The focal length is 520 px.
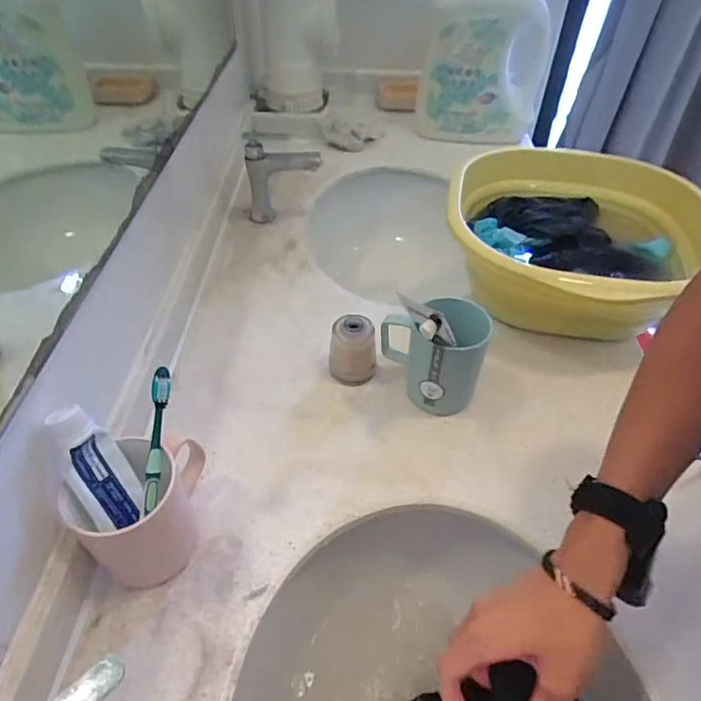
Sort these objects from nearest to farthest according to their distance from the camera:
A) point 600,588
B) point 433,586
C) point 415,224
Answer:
point 600,588 < point 433,586 < point 415,224

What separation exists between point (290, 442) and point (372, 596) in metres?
0.180

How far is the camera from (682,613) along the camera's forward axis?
1.426 feet

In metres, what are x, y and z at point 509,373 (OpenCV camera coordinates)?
(0.186, 0.027, 0.615)

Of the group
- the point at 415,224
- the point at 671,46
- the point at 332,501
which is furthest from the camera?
the point at 671,46

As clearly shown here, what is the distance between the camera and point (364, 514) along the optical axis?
49.6 centimetres

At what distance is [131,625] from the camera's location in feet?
1.395

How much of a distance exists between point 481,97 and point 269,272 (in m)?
0.580

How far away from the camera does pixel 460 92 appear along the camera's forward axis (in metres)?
1.010

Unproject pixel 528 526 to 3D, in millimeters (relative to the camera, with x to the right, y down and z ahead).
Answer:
(164, 163, 485)

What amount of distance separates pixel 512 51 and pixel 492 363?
0.698 m

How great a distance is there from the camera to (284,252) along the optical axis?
793mm

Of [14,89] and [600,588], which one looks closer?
[600,588]

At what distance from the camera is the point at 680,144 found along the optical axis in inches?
50.66

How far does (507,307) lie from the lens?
0.679 metres

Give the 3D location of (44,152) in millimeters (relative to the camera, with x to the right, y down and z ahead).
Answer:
(-659, -428, 1131)

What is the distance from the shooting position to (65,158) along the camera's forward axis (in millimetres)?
1141

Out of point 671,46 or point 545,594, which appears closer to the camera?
point 545,594

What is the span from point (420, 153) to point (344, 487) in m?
0.783

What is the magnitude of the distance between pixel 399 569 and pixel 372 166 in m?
0.760

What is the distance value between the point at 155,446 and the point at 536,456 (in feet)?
1.197

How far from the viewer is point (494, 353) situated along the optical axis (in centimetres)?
62.8

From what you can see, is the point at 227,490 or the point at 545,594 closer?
the point at 545,594
